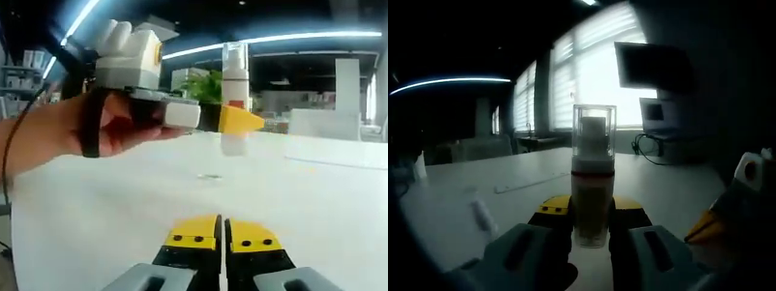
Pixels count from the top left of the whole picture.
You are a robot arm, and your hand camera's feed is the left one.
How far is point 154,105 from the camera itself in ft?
0.592

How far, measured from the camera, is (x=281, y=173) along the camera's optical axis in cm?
37.9

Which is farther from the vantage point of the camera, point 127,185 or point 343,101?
point 343,101

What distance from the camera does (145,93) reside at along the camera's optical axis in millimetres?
178

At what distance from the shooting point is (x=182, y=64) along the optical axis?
15.427 ft

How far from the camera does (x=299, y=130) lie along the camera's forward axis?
108.2cm

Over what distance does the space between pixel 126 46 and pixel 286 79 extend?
4.884m

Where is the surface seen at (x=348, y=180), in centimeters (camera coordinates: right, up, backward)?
(28.7, -7.7, -30.6)

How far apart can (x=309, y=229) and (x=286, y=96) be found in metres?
4.784

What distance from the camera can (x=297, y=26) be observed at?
277.6cm

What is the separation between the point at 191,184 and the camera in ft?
1.053

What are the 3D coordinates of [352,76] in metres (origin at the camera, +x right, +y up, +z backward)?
(3.410, 1.421, -3.292)

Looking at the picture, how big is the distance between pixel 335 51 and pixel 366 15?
1471mm

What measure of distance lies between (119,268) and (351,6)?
3.513 metres

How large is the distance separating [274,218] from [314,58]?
4.956 m

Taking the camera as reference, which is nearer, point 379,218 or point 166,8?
point 379,218

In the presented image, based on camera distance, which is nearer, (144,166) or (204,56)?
(144,166)

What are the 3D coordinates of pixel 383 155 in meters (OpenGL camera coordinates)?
(0.610, -0.058, -0.461)

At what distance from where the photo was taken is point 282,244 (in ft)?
0.521

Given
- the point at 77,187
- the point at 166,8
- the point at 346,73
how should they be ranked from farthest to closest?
the point at 346,73 > the point at 166,8 > the point at 77,187

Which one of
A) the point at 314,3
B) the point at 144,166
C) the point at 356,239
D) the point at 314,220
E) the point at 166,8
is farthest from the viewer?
the point at 166,8

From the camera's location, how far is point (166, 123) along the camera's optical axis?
6.91 inches

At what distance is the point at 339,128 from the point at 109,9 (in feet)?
12.235
